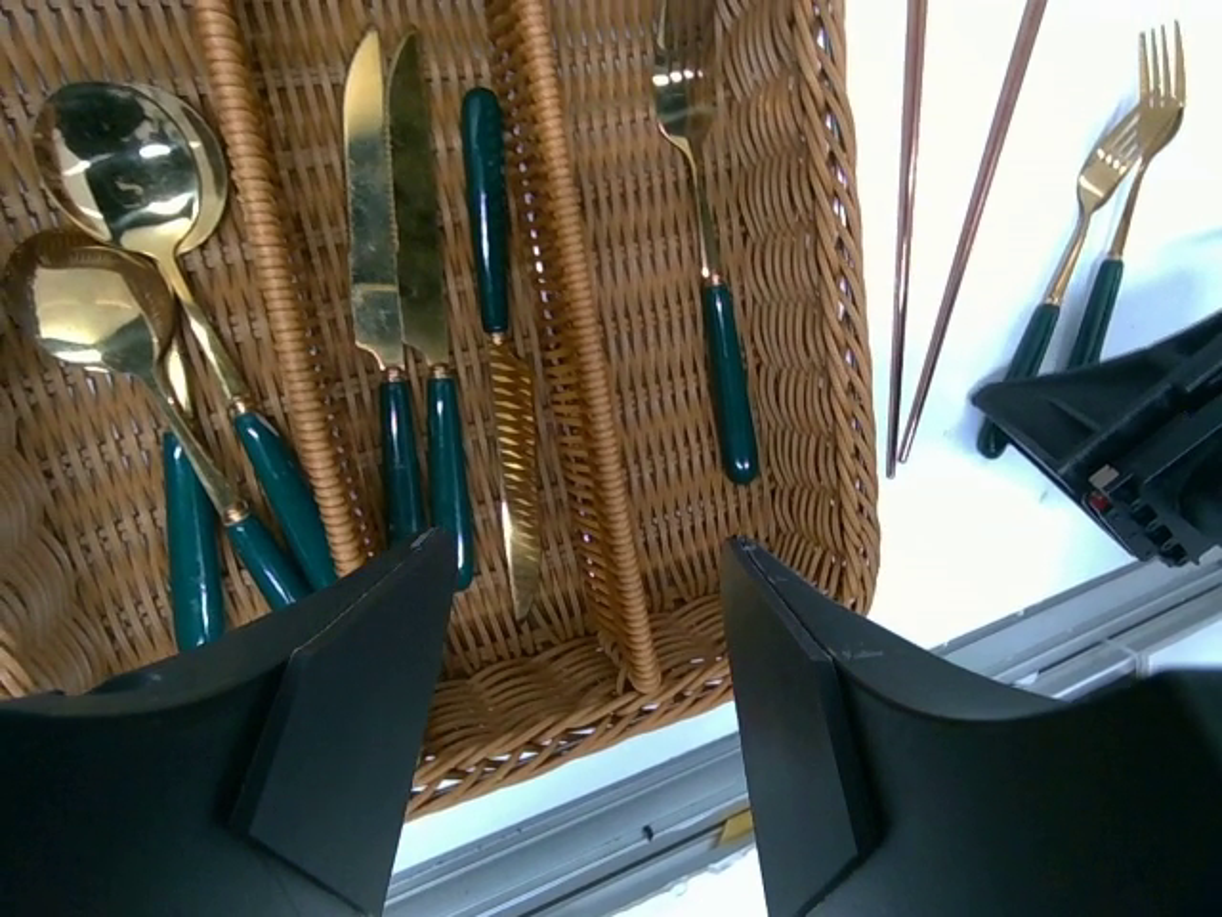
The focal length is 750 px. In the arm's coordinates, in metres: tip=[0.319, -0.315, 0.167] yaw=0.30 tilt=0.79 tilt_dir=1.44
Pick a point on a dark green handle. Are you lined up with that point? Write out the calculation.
Dark green handle: at (197, 600)
Going straight down, the gripper lands at: (452, 448)
Offset right in the picture ≈ -0.087 m
Offset up in the picture ≈ -0.046 m
Picture right, in the arm's axes = (cos(yaw), sin(yaw)) = (cos(0.30), sin(0.30)) = (0.955, 0.296)
Picture up, in the arm's axes = (-sin(yaw), cos(yaw)) = (-0.296, 0.955)
Move = offset right × picture right + offset up × picture up = -0.087 × (0.955, 0.296) + (-0.046) × (-0.296, 0.955) = (-0.069, -0.070) m
Target = tip + move = (0.319, -0.315) + (-0.069, -0.070) = (0.250, -0.385) m
Length of the move = √((-0.069)² + (-0.070)²) = 0.098 m
Lined up (within 0.02 m)? 0.098 ≥ 0.02, so no
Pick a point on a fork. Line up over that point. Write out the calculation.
Fork: at (1117, 151)
Going straight down, the gripper lands at: (452, 448)
Offset right in the picture ≈ 0.342 m
Offset up in the picture ≈ 0.134 m
Picture right, in the arm's axes = (cos(yaw), sin(yaw)) = (cos(0.30), sin(0.30)) = (0.955, 0.296)
Picture up, in the arm's axes = (-sin(yaw), cos(yaw)) = (-0.296, 0.955)
Move = offset right × picture right + offset up × picture up = 0.342 × (0.955, 0.296) + 0.134 × (-0.296, 0.955) = (0.287, 0.229) m
Target = tip + move = (0.319, -0.315) + (0.287, 0.229) = (0.606, -0.086) m
Length of the move = √(0.287² + 0.229²) = 0.367 m
Lined up before moving (within 0.02 m)? 0.367 ≥ 0.02, so no
